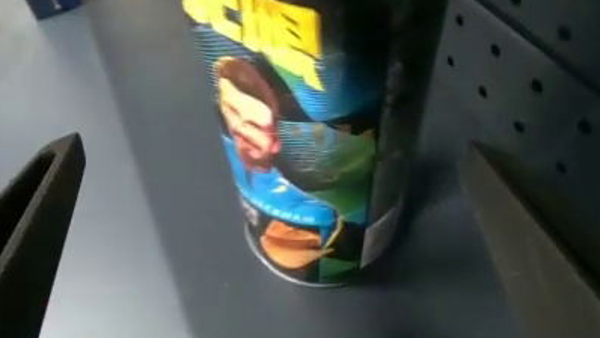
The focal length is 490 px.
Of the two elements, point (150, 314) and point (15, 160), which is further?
point (15, 160)

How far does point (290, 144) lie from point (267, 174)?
0.065ft

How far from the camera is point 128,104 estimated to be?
28.2cm

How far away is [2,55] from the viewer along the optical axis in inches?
12.81

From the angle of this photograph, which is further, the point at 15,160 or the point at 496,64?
the point at 15,160

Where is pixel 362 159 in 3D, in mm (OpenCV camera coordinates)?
(18, -3, 143)

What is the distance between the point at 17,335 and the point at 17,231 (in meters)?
0.018

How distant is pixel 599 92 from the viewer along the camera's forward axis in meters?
0.169

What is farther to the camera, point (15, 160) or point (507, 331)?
point (15, 160)

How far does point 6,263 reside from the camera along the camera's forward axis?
0.077 metres

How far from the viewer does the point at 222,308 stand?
205 millimetres

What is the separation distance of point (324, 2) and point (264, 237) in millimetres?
112

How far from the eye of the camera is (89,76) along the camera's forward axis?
11.85 inches

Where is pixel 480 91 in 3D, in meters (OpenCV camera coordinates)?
(0.077, -0.033, 0.222)

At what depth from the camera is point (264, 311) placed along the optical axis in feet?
0.665

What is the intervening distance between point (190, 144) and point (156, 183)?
2.9 centimetres

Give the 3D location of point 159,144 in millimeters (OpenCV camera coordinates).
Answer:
(-76, -13, 261)

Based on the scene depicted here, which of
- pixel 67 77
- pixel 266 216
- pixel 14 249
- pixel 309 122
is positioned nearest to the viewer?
pixel 14 249

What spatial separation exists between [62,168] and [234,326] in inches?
4.73

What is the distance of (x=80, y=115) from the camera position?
0.921ft

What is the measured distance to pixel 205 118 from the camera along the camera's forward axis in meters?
0.269

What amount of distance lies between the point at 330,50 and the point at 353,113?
0.86 inches

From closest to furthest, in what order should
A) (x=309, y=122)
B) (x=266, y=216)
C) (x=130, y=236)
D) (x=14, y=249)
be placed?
(x=14, y=249) → (x=309, y=122) → (x=266, y=216) → (x=130, y=236)
